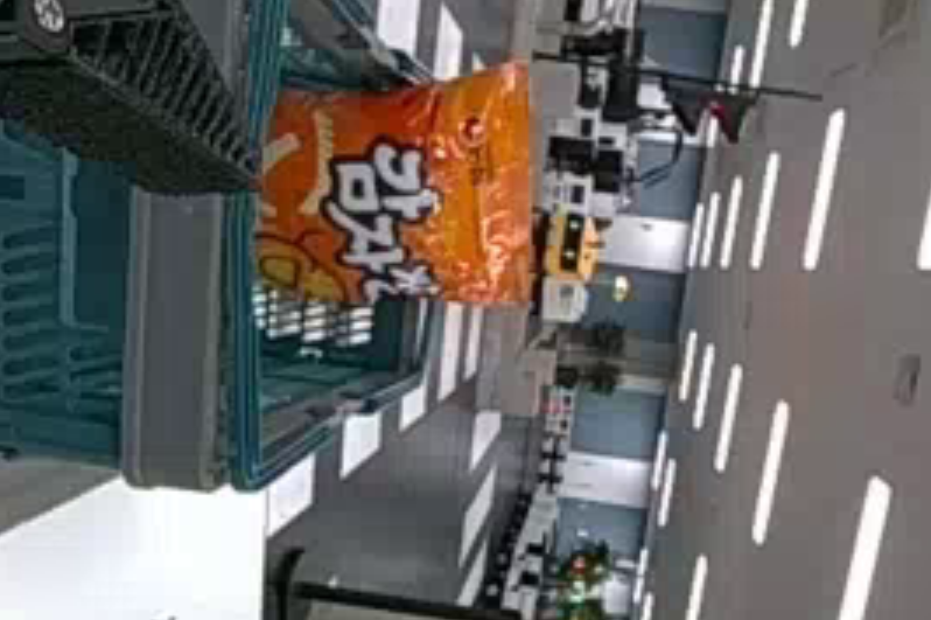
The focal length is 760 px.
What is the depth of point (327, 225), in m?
0.451
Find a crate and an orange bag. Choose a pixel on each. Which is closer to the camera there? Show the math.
Crate: at (113, 352), depth ≈ 28.1 cm
Orange bag: at (397, 208), depth ≈ 44.4 cm
Compare the depths: 28.1 < 44.4
Closer to the camera: crate
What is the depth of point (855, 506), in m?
4.500
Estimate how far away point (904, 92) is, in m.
4.702
